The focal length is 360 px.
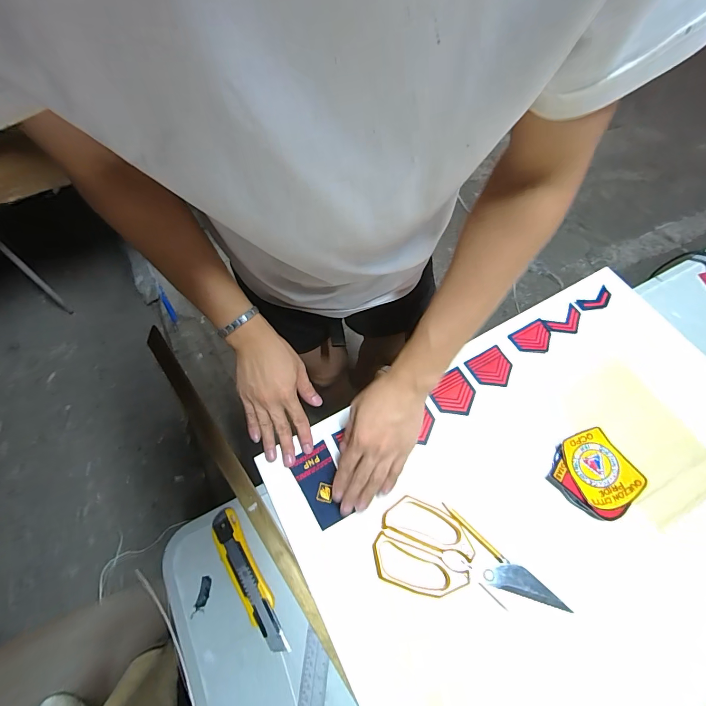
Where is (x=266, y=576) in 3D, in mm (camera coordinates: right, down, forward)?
(-104, 268, 431)

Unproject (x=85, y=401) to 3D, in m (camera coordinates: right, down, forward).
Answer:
(-0.979, 0.178, 1.315)

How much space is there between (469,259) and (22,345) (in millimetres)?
1776

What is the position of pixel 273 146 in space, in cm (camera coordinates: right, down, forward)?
(-5.0, -13.1, 22.7)

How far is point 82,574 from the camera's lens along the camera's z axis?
41.89 inches

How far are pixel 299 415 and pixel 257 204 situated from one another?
28.2 cm

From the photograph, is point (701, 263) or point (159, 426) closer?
point (701, 263)

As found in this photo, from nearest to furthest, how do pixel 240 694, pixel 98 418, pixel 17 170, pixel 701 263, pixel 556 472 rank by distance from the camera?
pixel 240 694
pixel 556 472
pixel 701 263
pixel 17 170
pixel 98 418

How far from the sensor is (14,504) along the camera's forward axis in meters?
1.182

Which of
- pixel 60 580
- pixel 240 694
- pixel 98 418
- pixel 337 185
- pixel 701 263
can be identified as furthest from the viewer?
pixel 98 418

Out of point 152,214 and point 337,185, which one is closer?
point 337,185

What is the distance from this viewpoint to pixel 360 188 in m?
0.267

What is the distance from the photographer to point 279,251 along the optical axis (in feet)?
1.140

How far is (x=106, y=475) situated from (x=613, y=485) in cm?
139.9

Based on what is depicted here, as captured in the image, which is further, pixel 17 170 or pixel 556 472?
pixel 17 170

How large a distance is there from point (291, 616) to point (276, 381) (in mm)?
276

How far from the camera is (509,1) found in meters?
0.165

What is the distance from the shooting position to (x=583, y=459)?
485mm

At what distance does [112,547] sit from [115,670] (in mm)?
642

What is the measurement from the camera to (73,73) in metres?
0.189

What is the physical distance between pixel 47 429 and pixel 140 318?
50.9 cm

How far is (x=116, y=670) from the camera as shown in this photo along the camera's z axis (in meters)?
0.578

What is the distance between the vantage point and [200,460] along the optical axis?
122.5 cm
